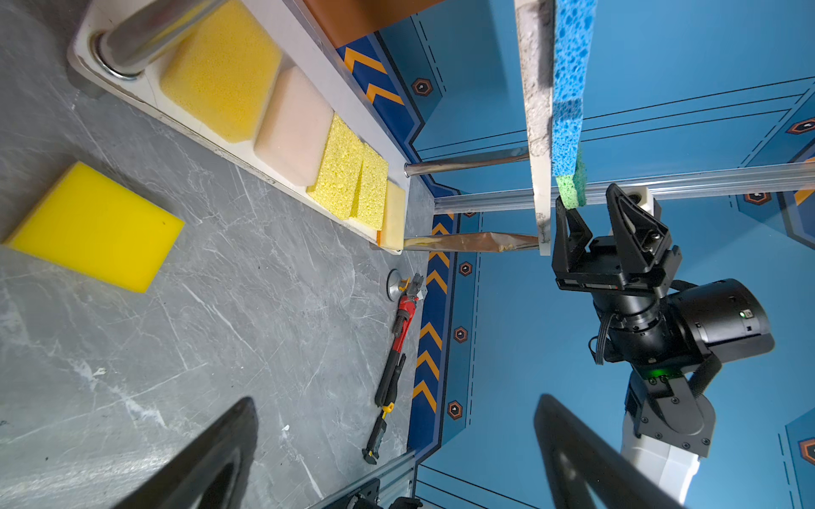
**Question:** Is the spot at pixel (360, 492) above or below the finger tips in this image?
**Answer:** below

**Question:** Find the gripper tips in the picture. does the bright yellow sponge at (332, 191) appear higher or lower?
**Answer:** higher

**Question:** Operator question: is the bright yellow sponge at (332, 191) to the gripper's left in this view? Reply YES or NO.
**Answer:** YES

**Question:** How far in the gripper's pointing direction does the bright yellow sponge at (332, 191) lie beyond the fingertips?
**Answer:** 12.8 inches

